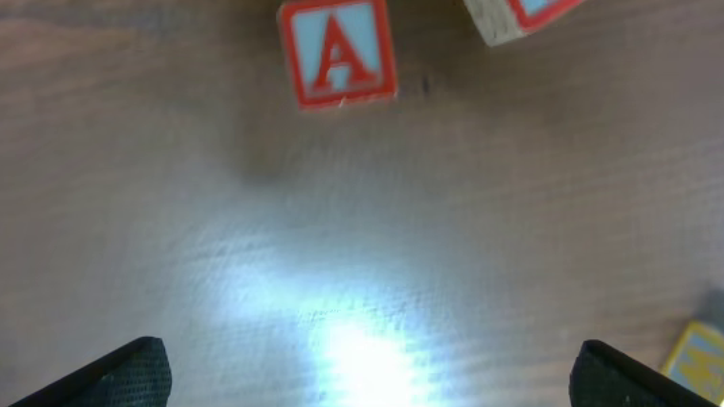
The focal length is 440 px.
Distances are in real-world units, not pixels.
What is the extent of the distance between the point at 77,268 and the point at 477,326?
15.8 centimetres

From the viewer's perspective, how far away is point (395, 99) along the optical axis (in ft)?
0.52

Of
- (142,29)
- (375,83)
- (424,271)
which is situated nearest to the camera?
(375,83)

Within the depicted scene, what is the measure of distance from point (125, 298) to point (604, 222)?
0.624ft

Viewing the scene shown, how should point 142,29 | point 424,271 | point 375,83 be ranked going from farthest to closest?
point 424,271 > point 142,29 > point 375,83

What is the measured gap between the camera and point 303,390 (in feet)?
0.60

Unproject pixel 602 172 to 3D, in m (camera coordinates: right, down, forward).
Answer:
(0.093, -0.012, 0.169)

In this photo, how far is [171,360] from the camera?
0.579ft

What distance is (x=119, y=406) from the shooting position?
0.257 feet

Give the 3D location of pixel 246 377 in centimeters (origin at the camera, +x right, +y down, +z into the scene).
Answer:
(-4.7, 7.2, 18.1)

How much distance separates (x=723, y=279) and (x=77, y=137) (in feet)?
0.86

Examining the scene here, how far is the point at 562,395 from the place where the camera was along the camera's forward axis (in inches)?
7.56

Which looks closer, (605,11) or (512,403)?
(605,11)

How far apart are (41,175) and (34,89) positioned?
0.03 metres

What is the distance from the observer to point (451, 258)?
173 mm

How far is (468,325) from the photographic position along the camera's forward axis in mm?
181

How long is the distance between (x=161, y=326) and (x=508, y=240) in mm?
141

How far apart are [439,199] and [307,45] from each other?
3.00 inches

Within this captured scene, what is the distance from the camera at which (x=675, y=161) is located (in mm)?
169

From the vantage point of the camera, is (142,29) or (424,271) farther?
(424,271)

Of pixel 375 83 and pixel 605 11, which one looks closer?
pixel 375 83

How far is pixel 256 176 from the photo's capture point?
0.16 meters

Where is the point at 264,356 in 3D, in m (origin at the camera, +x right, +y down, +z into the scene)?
(-0.040, 0.062, 0.179)
